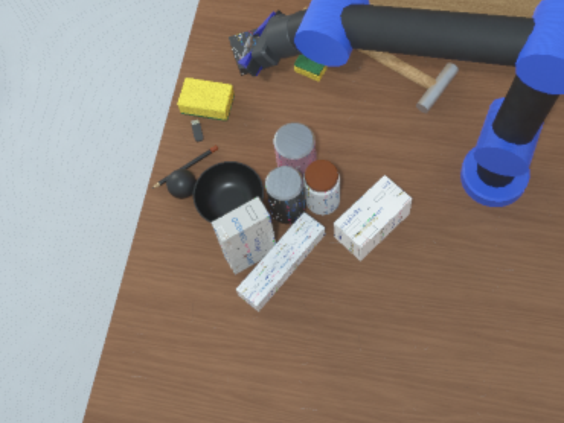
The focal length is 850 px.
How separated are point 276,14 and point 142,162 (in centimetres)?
131.5

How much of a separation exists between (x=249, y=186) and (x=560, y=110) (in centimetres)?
61.0

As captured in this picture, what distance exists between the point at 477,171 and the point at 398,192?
157 millimetres

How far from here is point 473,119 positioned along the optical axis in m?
1.62

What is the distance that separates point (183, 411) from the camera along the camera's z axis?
57.12 inches

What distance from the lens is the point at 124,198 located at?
264.9 cm

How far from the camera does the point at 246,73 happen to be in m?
1.69

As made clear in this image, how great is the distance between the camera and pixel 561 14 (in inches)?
44.02

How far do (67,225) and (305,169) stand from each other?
4.250 ft

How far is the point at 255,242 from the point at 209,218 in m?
0.14

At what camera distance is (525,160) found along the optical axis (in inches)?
54.00

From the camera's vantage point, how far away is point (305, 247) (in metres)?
1.51

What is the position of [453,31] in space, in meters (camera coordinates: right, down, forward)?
(0.242, -0.255, 1.190)

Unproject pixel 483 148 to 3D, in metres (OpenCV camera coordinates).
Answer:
(0.329, -0.104, 1.384)

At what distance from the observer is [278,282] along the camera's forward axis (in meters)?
1.49

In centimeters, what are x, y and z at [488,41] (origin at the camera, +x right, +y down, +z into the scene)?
(28.5, -23.5, 116.6)

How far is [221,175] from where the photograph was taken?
159.0 cm
